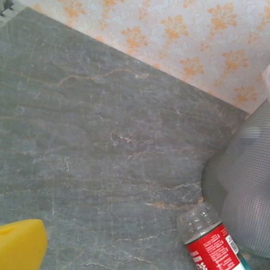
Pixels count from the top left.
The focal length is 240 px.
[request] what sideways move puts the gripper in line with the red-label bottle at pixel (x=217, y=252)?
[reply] 6.9 centimeters right.
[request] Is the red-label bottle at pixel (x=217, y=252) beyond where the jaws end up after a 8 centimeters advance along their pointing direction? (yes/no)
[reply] yes
